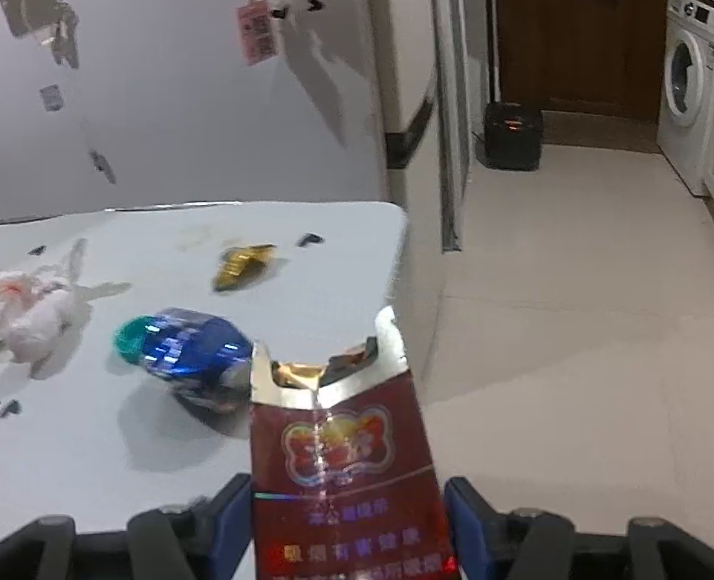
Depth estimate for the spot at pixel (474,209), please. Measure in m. 2.091 metres
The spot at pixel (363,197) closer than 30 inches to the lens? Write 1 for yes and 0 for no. 0
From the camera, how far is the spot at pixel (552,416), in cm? 127.4 centimetres
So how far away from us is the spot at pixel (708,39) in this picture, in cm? 167.8 centimetres
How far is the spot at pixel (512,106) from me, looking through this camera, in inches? 92.9 inches
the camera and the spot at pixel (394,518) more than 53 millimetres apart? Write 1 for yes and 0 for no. 1
